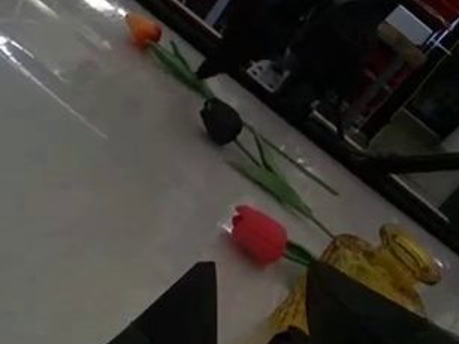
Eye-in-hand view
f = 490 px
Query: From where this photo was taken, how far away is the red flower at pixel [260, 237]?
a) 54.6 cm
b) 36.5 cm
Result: b
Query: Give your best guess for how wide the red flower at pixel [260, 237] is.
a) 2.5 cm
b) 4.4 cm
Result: b
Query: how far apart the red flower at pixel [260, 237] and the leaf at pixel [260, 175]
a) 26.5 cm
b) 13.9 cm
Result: b
